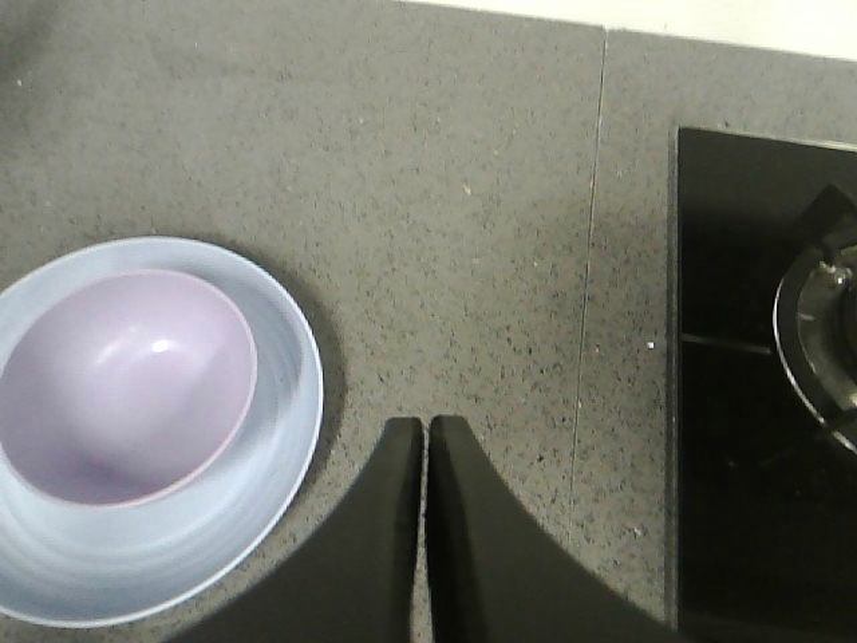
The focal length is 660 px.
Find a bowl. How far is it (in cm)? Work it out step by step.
Position in the image: (129, 381)
Edges: (128, 272), (128, 504)
Apparent size = 504 - 272 = 232 px
True size: about 13.0 cm
Distance from the camera = focal length * true size / apparent size = 660 * 13.0 / 232 = 37.0 cm
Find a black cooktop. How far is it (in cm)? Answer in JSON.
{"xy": [766, 492], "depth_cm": 38.0}
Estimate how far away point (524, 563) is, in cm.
7.3
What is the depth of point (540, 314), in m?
0.44
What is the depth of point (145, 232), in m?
0.46
